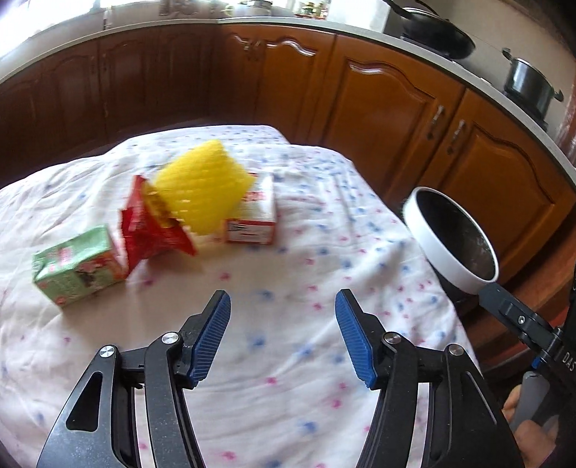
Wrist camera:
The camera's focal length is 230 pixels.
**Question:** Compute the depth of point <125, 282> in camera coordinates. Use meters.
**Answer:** 0.161

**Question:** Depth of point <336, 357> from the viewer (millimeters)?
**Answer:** 162

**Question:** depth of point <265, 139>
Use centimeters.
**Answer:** 50.2

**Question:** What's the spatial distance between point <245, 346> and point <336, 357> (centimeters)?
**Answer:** 7.3

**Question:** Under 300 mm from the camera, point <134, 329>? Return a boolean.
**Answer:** True

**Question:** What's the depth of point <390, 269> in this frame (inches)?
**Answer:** 9.2

